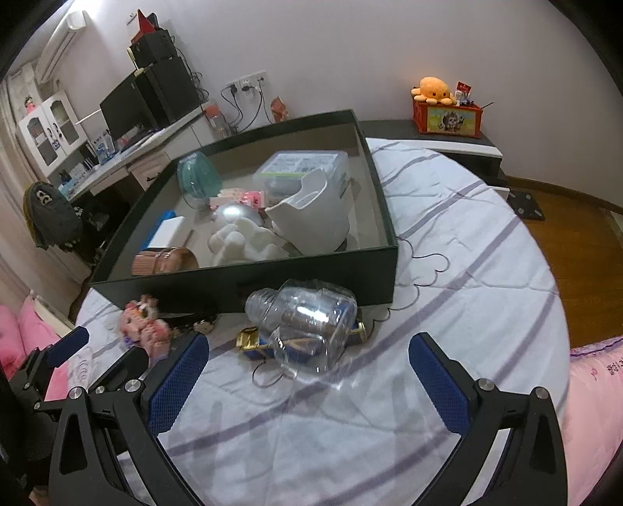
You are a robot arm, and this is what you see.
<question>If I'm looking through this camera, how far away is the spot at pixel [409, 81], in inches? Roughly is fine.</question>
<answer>about 34 inches</answer>
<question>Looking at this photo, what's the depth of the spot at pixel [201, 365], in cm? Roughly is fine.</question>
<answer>about 10 centimetres</answer>
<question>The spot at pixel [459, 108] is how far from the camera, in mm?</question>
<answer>about 739 millimetres</answer>
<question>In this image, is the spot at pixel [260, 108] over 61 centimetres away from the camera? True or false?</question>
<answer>true</answer>
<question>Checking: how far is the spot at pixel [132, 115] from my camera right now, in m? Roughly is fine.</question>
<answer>about 1.01 metres</answer>
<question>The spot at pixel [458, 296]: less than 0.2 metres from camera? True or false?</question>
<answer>true</answer>
